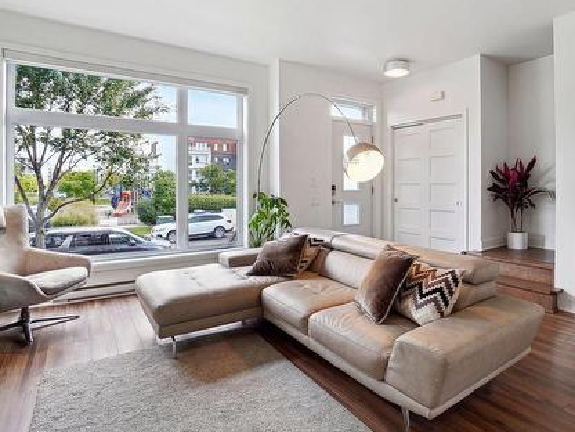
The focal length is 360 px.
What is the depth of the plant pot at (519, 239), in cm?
443.8
